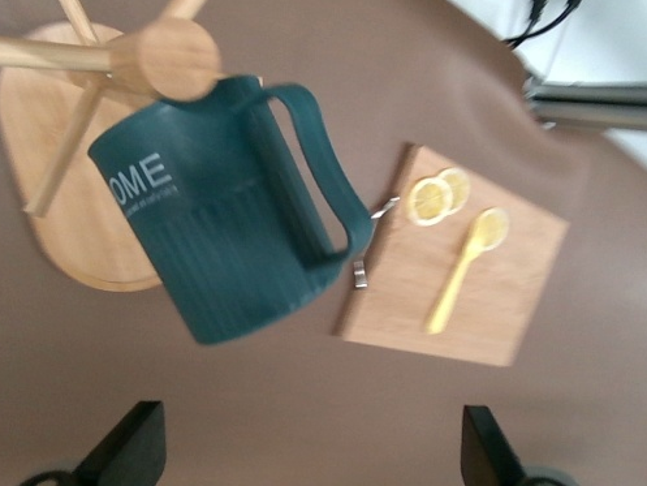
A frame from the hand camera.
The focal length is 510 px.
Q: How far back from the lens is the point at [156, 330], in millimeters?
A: Approximately 482 millimeters
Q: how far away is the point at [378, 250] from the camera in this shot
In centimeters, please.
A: Approximately 57.8 centimeters
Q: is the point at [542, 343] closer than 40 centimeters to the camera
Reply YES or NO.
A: NO
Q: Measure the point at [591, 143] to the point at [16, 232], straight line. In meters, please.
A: Approximately 0.743 meters
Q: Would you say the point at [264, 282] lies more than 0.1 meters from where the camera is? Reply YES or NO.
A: YES
